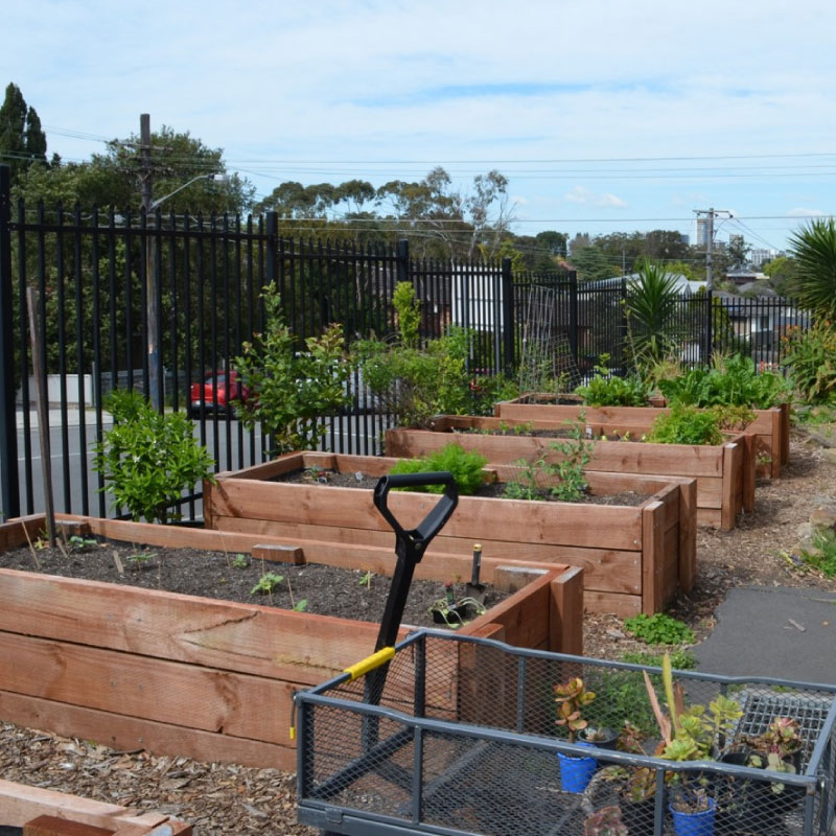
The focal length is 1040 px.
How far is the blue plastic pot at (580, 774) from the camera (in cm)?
241.2
